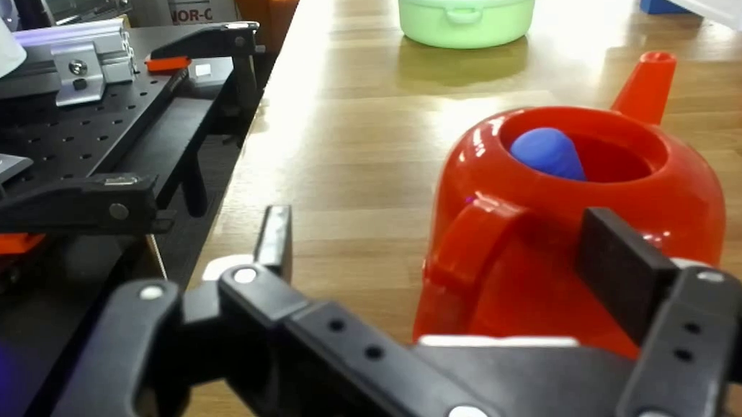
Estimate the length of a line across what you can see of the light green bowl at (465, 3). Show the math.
Actual span ≈ 13.3 cm
Edge pixels: (399, 7), (533, 7)
Apparent span = 533 - 399 = 134 px
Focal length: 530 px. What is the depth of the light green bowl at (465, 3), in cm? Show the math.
Depth = focal length × actual span / apparent span = 530 × 13.3 / 134 = 52.6 cm
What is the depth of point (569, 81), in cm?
45.1
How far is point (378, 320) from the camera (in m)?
0.235
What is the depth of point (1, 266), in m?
0.253
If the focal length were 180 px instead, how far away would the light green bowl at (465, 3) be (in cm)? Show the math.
Depth = focal length × actual span / apparent span = 180 × 13.3 / 134 = 17.9 cm
